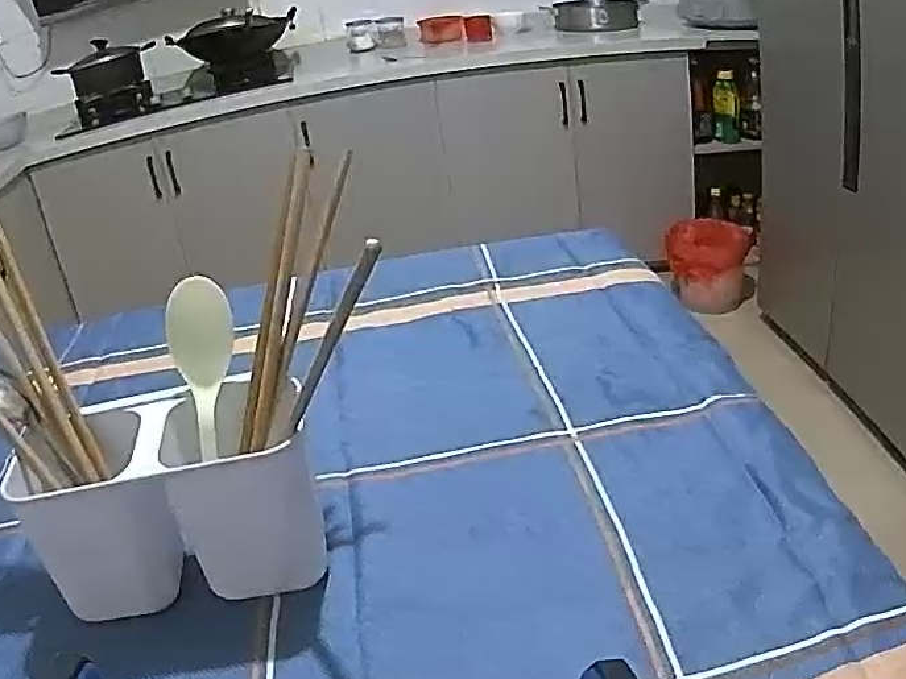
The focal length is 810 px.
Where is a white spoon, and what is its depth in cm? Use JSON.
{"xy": [202, 324], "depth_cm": 41.0}
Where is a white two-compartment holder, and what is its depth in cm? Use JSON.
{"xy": [114, 545], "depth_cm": 39.0}
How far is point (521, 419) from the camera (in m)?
0.51
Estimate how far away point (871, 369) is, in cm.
152.3
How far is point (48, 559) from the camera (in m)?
0.39
